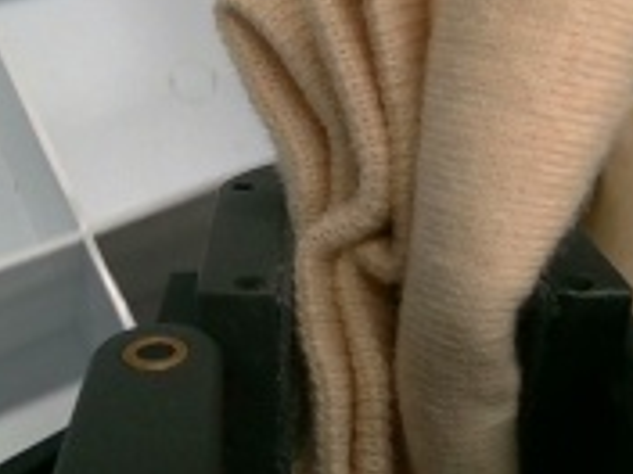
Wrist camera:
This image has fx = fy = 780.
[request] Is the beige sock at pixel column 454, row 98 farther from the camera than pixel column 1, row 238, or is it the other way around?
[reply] Pixel column 1, row 238.
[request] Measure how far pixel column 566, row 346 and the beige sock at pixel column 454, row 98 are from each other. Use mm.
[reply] 27 millimetres.
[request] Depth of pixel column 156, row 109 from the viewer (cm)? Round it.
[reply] 17 centimetres.
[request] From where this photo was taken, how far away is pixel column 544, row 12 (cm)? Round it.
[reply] 6 centimetres.
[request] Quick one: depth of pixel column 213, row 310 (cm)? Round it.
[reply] 7 centimetres.
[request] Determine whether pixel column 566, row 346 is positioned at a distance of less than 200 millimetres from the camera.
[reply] Yes.
